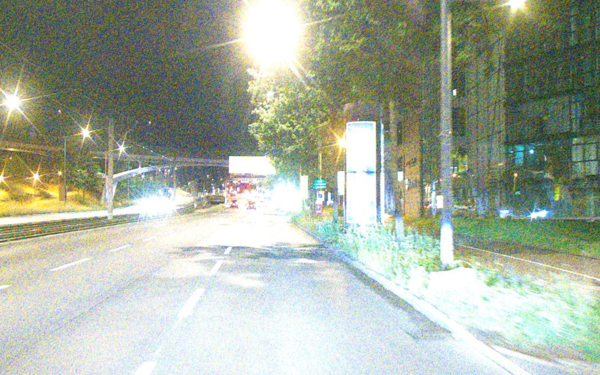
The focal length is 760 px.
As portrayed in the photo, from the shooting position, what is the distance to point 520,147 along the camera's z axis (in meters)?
67.0

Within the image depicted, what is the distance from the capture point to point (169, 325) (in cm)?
897

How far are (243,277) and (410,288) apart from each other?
12.1 ft

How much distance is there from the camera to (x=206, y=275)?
49.5 feet

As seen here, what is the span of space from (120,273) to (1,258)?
4.50 metres

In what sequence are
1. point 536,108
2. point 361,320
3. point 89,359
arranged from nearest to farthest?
1. point 89,359
2. point 361,320
3. point 536,108

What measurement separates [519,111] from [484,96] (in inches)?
151

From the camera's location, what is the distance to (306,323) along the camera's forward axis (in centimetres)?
935

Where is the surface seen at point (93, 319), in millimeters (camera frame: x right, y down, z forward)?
(-2552, 1557, 9304)

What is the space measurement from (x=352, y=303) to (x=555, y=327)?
12.0 ft

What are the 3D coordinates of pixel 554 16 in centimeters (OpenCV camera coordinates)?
(601, -386, 1803)

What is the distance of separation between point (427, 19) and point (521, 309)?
13.6 meters

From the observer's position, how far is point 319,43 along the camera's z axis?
21102 millimetres

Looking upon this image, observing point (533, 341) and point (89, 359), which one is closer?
point (89, 359)

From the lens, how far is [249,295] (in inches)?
472

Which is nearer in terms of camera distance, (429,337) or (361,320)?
(429,337)

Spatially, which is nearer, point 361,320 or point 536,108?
point 361,320

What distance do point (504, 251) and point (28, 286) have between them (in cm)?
1321

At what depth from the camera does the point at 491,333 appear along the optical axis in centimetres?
860

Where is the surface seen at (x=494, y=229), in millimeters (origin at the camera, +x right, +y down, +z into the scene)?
(7367, 1519, 28784)

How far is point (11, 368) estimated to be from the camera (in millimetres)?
6536

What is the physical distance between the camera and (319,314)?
33.4 feet

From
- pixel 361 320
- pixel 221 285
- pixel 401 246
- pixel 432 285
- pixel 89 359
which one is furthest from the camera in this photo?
pixel 401 246
